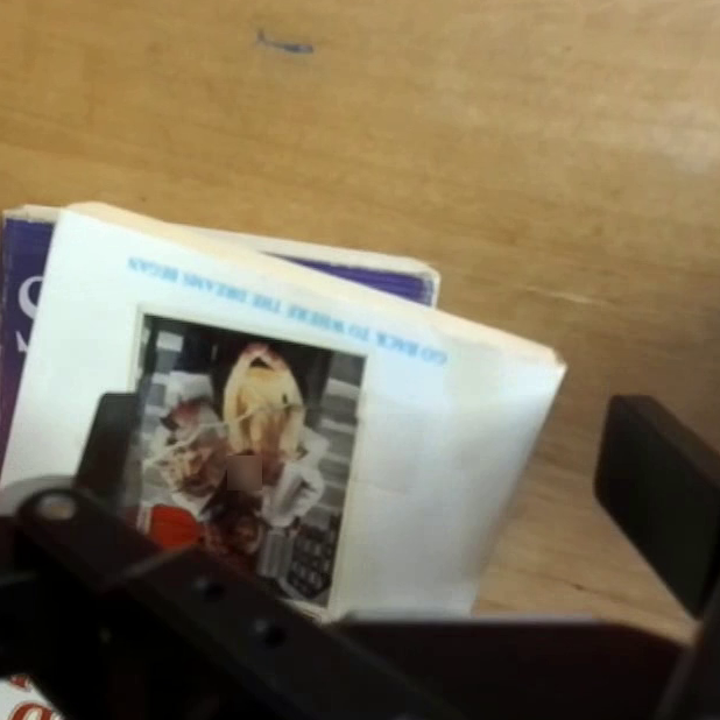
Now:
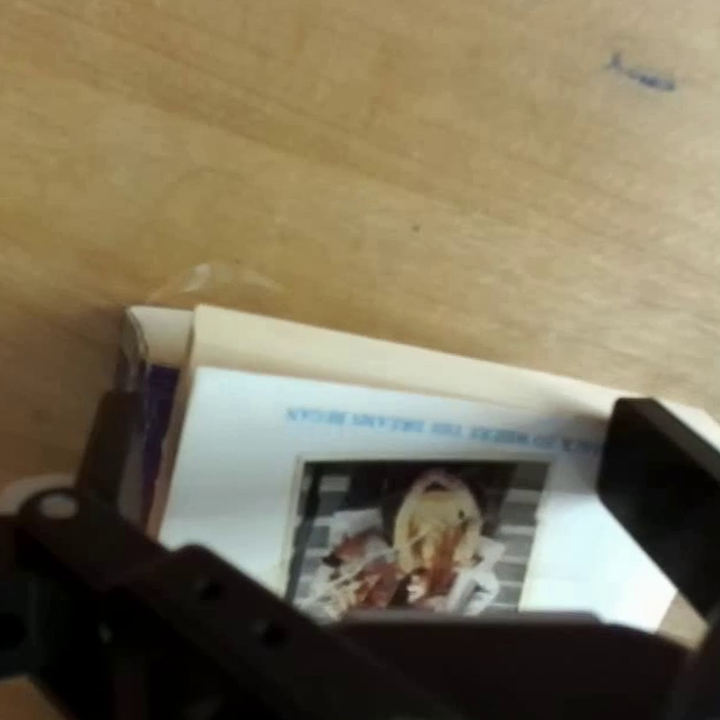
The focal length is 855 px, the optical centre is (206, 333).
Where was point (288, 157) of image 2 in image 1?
[37, 154]
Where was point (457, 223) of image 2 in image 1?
[173, 189]
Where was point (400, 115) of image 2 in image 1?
[110, 107]
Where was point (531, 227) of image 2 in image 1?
[233, 185]
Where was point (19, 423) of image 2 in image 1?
out of view
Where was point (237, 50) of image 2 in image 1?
out of view
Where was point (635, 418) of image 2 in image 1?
on the gripper
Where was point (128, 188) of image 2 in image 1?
out of view
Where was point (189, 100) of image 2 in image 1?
out of view
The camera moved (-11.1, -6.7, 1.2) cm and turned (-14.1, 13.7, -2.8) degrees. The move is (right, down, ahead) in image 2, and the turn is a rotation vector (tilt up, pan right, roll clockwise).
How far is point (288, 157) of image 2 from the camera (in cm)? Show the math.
In image 1: (37, 154)
Lens distortion: small
With the camera's turn undone = (37, 154) rotated by (14.1, -13.7, 2.8) degrees = (-203, -126)
Shift in x = -203 - 288 = -491 px
Pixels from centre = -203 - 206 = -409 px
Depth = (focal length * move right - pixels from centre * move ahead) / shift = (855 * (-11.1) - (-409) * 1.2) / (-491) = (-9490.5 - (-490.8)) / (-491) = -8999.7 / (-491) = 18.3 cm
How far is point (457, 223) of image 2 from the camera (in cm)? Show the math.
In image 1: (173, 189)
Lens distortion: small
With the camera's turn undone = (173, 189) rotated by (14.1, -13.7, 2.8) degrees = (-36, -60)
Shift in x = -36 - 457 = -493 px
Pixels from centre = -36 - 206 = -242 px
Depth = (focal length * move right - pixels from centre * move ahead) / shift = (855 * (-11.1) - (-242) * 1.2) / (-493) = (-9490.5 - (-290.4)) / (-493) = -9200.1 / (-493) = 18.7 cm
